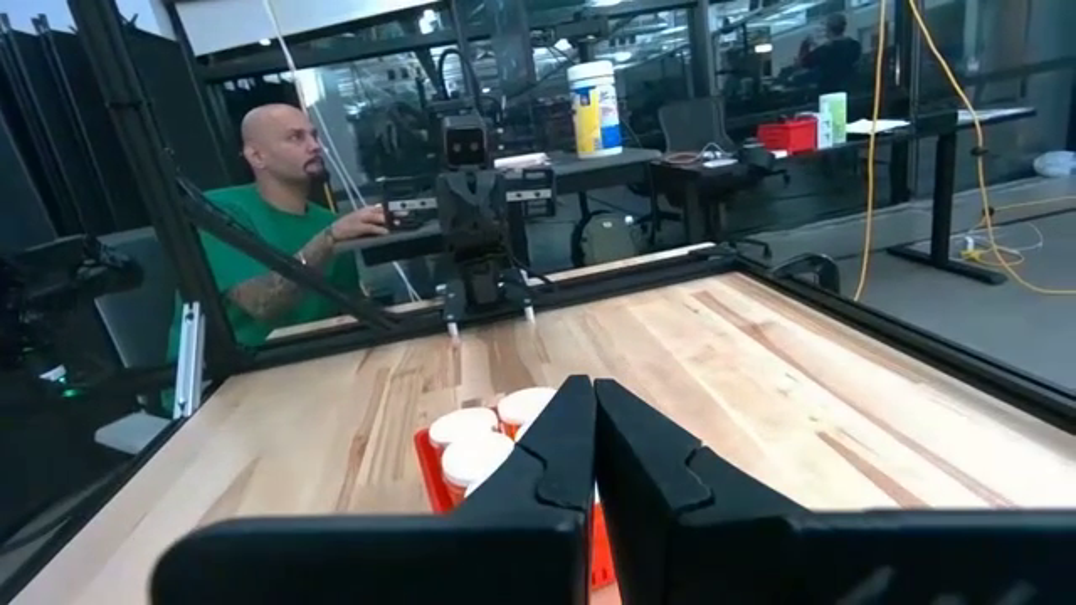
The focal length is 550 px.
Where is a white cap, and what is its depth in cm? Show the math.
Position in the image: (461, 422)
Edges: (428, 435), (494, 414)
Size in pixels = √((494 − 428)² + (435 − 414)²) = 69 px
True size ≈ 4.5 cm
Depth = focal length × true size / size in pixels = 550 × 4.5 / 69 = 35.9 cm
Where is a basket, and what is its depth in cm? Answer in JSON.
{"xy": [427, 459], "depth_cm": 35.2}
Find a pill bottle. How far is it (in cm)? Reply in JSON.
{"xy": [522, 405], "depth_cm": 37.4}
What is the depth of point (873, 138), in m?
2.419
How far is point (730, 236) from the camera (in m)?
3.739
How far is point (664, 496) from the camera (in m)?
0.062
